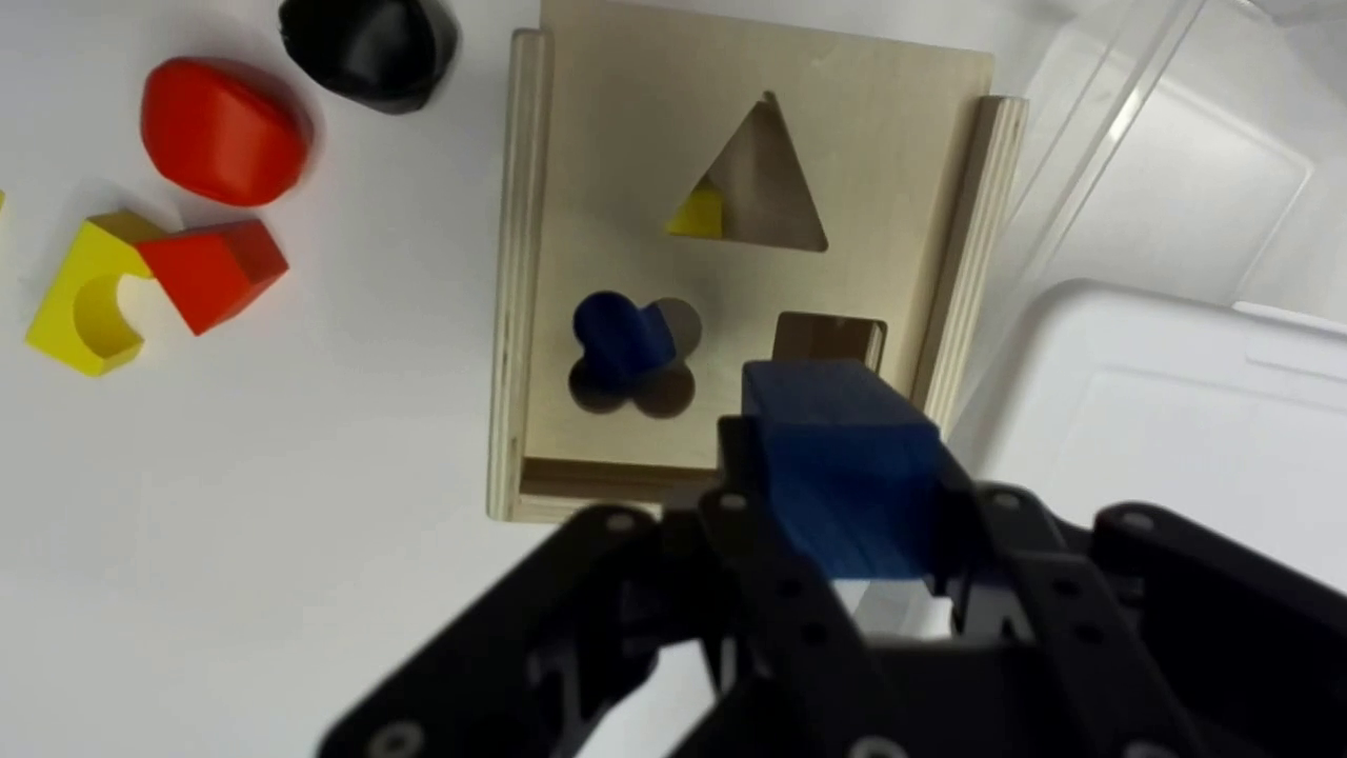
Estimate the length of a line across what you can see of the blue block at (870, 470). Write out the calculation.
Real size ≈ 3.1 cm
Opposite edges: (765, 470), (937, 470)
Apparent size = 937 − 765 = 172 px
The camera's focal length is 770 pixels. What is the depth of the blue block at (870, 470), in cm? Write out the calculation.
Distance from the camera = focal length × real size ÷ apparent size = 770 × 3.1 ÷ 172 = 13.9 cm
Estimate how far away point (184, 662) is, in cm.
40.8
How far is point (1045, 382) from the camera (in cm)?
25.9
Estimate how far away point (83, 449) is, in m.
0.363
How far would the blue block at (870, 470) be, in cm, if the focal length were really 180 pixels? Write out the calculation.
Distance from the camera = focal length × real size ÷ apparent size = 180 × 3.1 ÷ 172 = 3.2 cm
